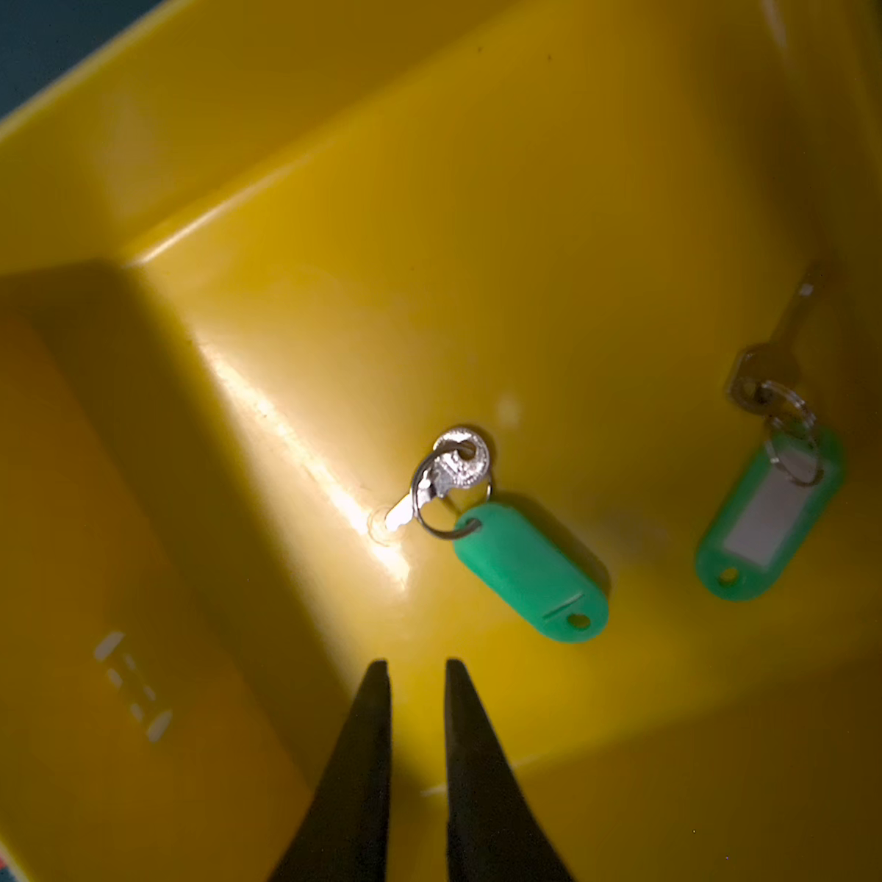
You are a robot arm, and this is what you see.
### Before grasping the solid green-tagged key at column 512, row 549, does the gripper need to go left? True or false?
false

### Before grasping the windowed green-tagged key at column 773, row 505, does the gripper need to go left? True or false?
false

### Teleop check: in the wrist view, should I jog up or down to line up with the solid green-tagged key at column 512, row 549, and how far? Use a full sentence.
The up/down offset of the solid green-tagged key at column 512, row 549 from the tool axis, in the gripper's frame, is 0.3 centimetres up.

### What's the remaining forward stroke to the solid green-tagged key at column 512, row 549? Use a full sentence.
Measured along the approach axis, the fingertips are short of the solid green-tagged key at column 512, row 549 by 4.1 centimetres.

